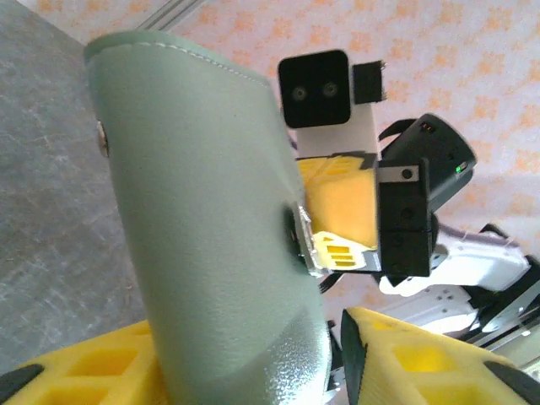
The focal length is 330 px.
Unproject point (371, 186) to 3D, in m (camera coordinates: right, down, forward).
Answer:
(0.042, -0.007, 0.131)

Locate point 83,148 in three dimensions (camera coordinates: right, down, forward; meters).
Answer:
(-0.268, -0.080, 0.486)

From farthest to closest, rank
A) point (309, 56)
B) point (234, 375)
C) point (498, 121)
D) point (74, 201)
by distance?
point (498, 121) > point (74, 201) > point (309, 56) > point (234, 375)

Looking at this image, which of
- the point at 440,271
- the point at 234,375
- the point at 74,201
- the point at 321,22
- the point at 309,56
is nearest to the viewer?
the point at 234,375

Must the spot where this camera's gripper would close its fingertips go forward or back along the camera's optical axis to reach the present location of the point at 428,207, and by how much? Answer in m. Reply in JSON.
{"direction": "forward", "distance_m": 0.087}

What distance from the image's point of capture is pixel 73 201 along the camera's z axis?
1.294 feet

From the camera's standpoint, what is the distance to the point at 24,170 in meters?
0.35

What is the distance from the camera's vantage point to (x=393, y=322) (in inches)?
3.13

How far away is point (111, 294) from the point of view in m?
0.35

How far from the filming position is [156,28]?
81.2cm

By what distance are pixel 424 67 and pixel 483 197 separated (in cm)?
31.2

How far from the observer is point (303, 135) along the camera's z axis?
207 mm

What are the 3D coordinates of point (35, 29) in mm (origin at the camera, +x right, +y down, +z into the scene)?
(-413, -313, 590)

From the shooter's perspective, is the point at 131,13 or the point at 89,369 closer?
the point at 89,369

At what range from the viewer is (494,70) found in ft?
2.32

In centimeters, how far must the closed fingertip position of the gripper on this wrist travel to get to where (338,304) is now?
70.4

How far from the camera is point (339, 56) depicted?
0.18 meters

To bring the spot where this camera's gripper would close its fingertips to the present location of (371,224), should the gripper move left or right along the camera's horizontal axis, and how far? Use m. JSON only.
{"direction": "right", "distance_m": 0.040}

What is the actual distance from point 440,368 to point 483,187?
2.565 feet

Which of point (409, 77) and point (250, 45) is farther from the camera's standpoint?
point (250, 45)

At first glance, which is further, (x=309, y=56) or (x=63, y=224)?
(x=63, y=224)

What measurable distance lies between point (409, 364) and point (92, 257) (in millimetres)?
369

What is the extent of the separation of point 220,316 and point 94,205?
0.42 metres

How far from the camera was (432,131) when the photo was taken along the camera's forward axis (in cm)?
24.7

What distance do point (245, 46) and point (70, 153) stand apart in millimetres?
517

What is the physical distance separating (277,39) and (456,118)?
446 mm

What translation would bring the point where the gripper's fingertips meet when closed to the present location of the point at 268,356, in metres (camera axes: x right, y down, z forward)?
(-0.001, -0.003, -0.025)
